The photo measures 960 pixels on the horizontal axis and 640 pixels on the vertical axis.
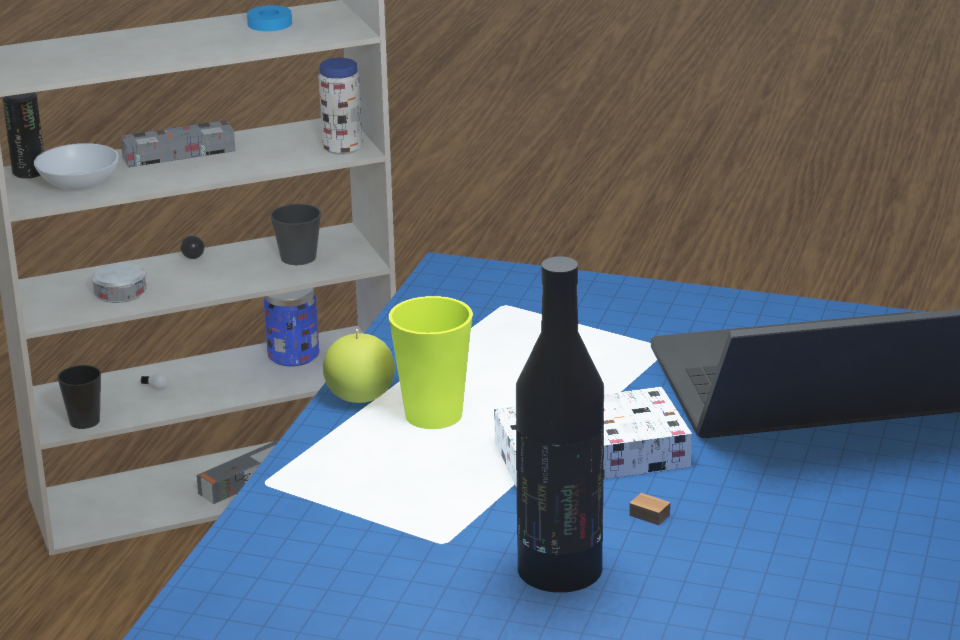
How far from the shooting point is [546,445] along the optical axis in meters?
1.740

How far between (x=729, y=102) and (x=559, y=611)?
3530 millimetres

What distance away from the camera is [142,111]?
5.192 meters

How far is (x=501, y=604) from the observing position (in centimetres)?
179.2

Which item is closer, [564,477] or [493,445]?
[564,477]

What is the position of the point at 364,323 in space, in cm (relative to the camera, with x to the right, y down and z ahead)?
(-20.3, 0.6, 361.2)

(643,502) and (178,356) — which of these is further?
(178,356)

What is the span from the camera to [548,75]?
5.370 meters

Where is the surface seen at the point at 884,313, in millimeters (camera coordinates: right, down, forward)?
(447, -7, 2273)

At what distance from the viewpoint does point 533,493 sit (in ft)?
5.804

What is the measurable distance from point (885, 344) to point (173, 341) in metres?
2.356

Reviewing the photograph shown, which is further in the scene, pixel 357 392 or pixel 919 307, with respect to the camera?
pixel 919 307

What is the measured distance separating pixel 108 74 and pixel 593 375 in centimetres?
155.8

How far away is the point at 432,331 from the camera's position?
2.084m

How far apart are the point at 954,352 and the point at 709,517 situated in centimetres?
28.9

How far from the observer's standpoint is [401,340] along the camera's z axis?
79.47 inches

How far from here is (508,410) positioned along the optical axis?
6.614ft
